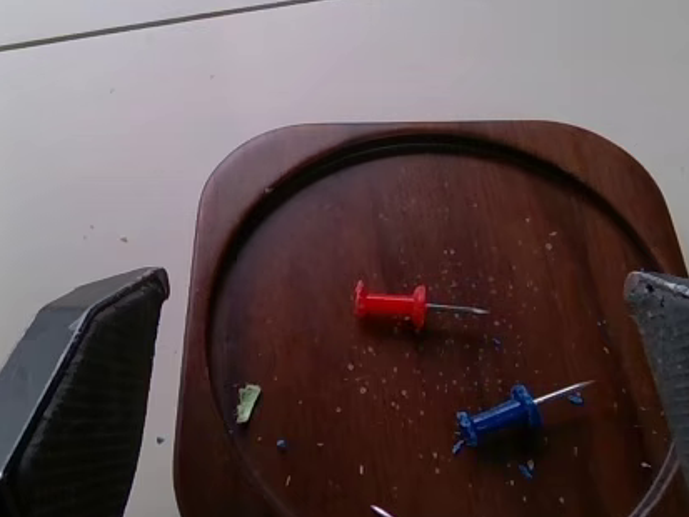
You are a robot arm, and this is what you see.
farther target (the red pushpin @ (394, 302), pixel (648, 314)) = red pushpin @ (394, 302)
distance camera to the blue pushpin @ (499, 419) (centimeters) = 13.9
measured depth of the tray @ (256, 266) (centimeters) = 15.0
measured distance the red pushpin @ (394, 302) to the tray @ (256, 266) (centimeters) = 3.2
